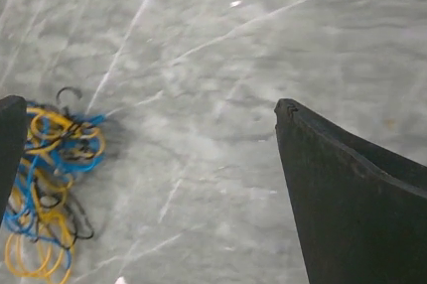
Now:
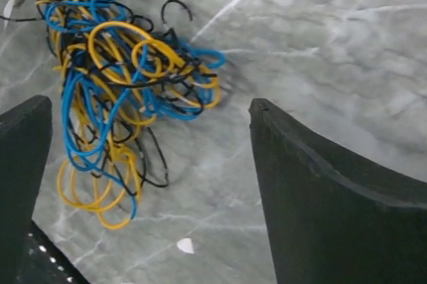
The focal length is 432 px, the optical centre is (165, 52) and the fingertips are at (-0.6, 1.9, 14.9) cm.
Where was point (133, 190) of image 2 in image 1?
[67, 245]
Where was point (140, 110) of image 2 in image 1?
[55, 173]
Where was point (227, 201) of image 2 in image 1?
[139, 230]
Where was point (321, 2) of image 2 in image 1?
[155, 59]
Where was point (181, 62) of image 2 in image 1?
[69, 123]
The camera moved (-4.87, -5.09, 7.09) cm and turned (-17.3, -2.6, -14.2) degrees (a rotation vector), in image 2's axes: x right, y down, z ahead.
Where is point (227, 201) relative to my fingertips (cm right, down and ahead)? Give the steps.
Same point in image 1: (139, 230)
Lens distortion: small
With the camera's turn undone = (139, 230) rotated by (17.3, 2.6, 14.2) degrees = (135, 83)
Shift in y = 83 - 201 = -118 px
Pixels from centre = 83 - 52 = 31 px
Depth = (focal length * move down - pixels from centre * move ahead) / shift = (432 * (-5.09) - 31 * 7.09) / (-118) = (-2198.88 - 219.79) / (-118) = -2418.67 / (-118) = 20.5 cm
Right of the camera = (x - centre x) * depth / focal length = (227 - 165) * 20.5 / 432 = 2.9 cm
Down from the camera = (y - centre y) * depth / focal length = (201 - 52) * 20.5 / 432 = 7.1 cm
Offset = (right, down, depth) - fingertips = (2.9, 7.1, 20.5) - (-0.6, 1.9, 14.9) = (3.5, 5.2, 5.6) cm
If I closed now, would that point be between the fingertips? no
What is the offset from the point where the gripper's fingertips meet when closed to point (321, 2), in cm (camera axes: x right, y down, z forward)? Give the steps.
Same point in image 1: (155, 59)
Lens distortion: small
With the camera's turn undone = (155, 59) rotated by (17.3, 2.6, 14.2) degrees = (190, -74)
Shift in x = 190 - 321 = -131 px
Pixels from centre = 190 - 165 = 25 px
Depth = (focal length * move right - pixels from centre * move ahead) / shift = (432 * (-4.87) - 25 * 7.09) / (-131) = (-2103.84 - 177.25) / (-131) = -2281.09 / (-131) = 17.4 cm
Right of the camera = (x - centre x) * depth / focal length = (321 - 165) * 17.4 / 432 = 6.3 cm
Down from the camera = (y - centre y) * depth / focal length = (2 - 52) * 17.4 / 432 = -2.0 cm
Offset = (right, down, depth) - fingertips = (6.3, -2.0, 17.4) - (-0.6, 1.9, 14.9) = (6.9, -3.9, 2.5) cm
If I closed now, would that point be between the fingertips? no
